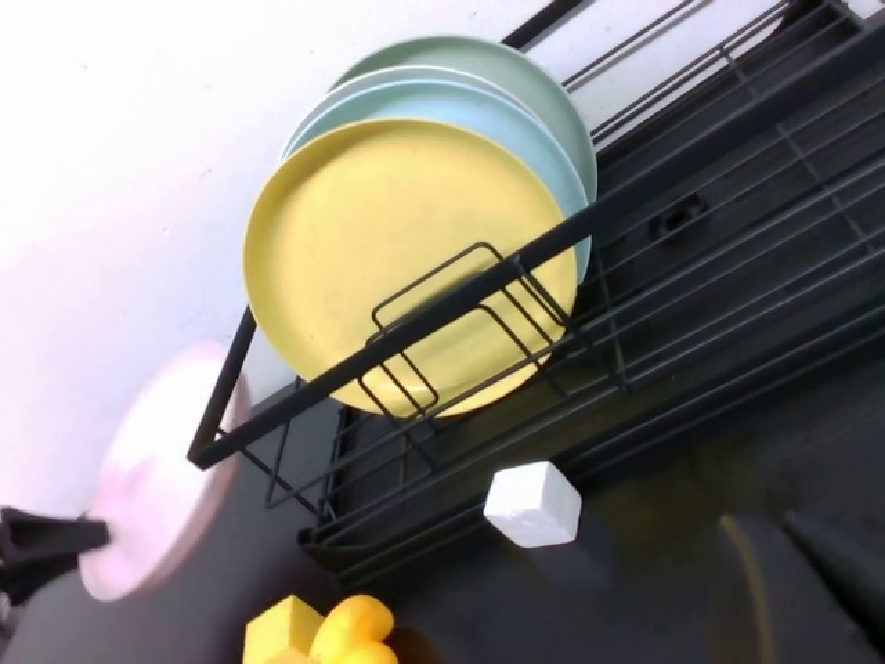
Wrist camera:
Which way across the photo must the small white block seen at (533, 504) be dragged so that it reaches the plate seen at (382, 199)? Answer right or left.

Left

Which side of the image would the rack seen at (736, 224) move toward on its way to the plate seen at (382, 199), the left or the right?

Left

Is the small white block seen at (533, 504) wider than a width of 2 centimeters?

Yep

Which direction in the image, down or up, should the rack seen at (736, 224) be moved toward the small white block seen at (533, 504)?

Down

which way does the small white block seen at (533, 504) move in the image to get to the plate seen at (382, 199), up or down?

Up

